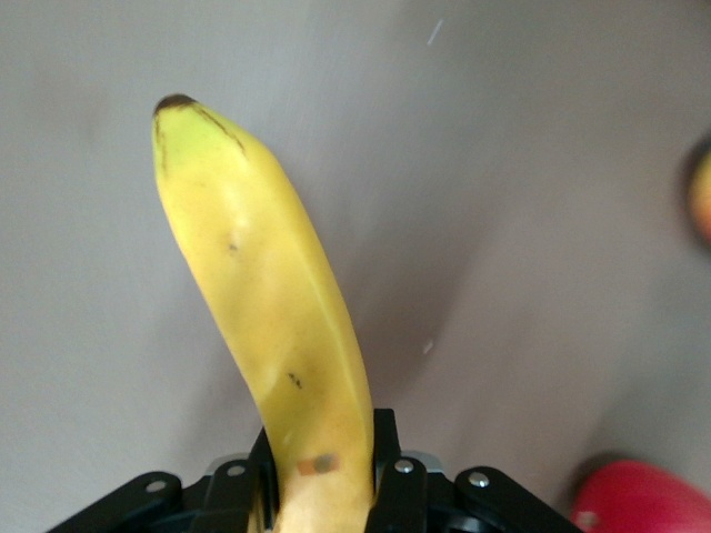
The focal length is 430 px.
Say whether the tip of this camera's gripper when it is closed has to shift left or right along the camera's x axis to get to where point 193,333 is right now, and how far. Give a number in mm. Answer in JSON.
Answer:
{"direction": "left", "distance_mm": 63}

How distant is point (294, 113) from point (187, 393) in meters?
0.134

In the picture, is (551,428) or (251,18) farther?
(551,428)

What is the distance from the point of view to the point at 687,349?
0.234 m

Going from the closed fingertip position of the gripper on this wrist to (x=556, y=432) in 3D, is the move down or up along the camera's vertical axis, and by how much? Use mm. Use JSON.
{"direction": "down", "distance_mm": 24}

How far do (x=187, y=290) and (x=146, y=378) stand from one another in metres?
0.044

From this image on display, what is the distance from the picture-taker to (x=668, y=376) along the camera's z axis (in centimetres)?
23.4

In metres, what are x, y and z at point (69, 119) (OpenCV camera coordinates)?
(-0.117, -0.062, 0.173)

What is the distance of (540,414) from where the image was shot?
0.225 metres

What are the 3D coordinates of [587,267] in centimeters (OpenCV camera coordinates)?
(11.6, -0.2, 21.7)

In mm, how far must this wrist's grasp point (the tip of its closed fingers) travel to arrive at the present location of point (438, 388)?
69

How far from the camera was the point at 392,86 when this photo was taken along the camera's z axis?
190mm

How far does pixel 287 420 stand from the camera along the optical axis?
0.116m

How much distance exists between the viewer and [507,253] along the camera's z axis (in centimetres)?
20.8

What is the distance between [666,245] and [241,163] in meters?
0.222

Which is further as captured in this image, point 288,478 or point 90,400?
point 90,400

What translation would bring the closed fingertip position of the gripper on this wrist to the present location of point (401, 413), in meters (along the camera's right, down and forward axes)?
(0.031, 0.008, 0.048)

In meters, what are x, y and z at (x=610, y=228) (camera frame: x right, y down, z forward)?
(0.127, -0.022, 0.216)

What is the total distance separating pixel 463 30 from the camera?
19.2cm

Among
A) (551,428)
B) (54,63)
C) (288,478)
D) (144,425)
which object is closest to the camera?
(288,478)

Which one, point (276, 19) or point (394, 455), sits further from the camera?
point (276, 19)

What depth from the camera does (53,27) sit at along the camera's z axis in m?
0.168

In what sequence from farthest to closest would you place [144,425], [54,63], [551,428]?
1. [551,428]
2. [144,425]
3. [54,63]

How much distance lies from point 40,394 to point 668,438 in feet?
1.049

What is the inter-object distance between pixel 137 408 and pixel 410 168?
0.539ft

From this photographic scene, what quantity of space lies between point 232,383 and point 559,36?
0.726 ft

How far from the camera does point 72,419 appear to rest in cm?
18.9
